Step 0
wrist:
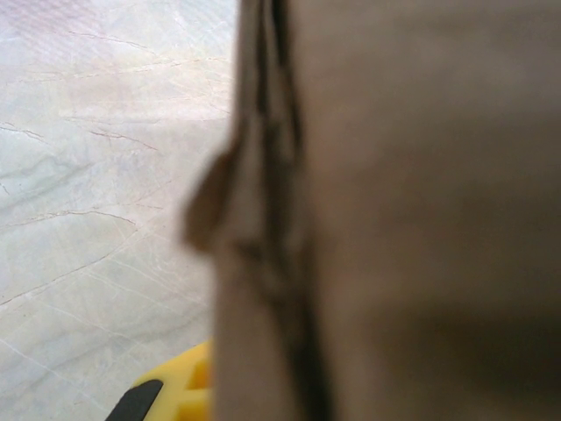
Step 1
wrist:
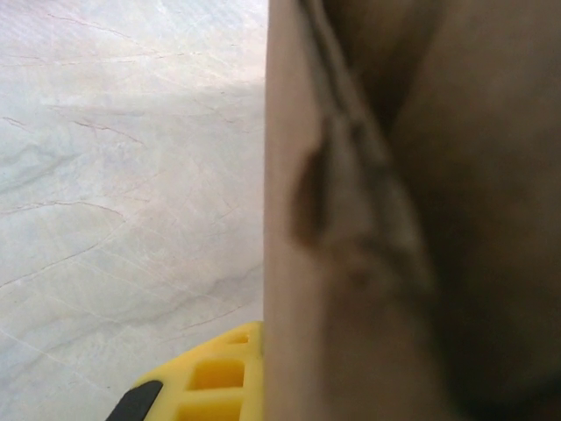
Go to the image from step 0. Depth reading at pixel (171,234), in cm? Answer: I'd estimate 19.0 centimetres.
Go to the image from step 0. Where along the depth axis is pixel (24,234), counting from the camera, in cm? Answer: Roughly 19.1 centimetres.
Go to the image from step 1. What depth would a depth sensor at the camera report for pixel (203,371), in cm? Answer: The depth is 6.8 centimetres.
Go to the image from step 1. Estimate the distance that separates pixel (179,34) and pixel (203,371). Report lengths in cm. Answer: My estimate is 29.3 centimetres.
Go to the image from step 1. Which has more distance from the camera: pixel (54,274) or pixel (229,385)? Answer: My answer is pixel (54,274).
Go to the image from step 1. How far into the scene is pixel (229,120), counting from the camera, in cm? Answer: Close to 24.6 centimetres.
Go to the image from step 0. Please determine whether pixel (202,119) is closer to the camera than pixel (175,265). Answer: no
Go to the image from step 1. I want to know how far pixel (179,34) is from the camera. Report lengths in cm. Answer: 28.8 centimetres from the camera.
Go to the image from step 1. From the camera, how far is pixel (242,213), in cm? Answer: Estimated at 21.0 centimetres.
